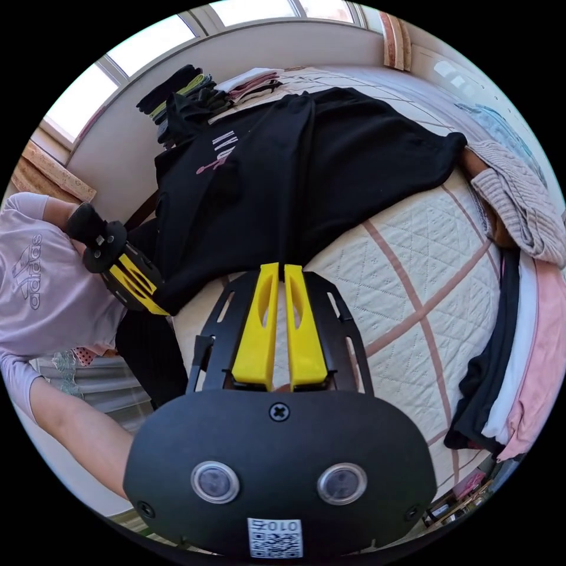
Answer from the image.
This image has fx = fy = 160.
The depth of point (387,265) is 18.0 cm.
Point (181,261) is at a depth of 24.8 cm.
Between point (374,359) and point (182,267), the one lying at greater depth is point (182,267).
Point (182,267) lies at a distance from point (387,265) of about 30.4 cm.
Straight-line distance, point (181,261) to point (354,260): 26.6 cm.
